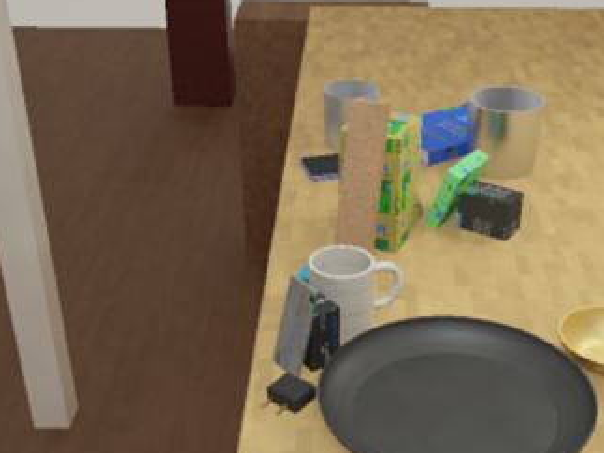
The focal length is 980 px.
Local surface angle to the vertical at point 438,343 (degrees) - 66 deg
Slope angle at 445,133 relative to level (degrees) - 0 deg
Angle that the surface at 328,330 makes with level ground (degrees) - 90 deg
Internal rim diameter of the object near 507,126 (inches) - 4 in
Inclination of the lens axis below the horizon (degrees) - 27 deg
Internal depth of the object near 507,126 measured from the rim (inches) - 4 in
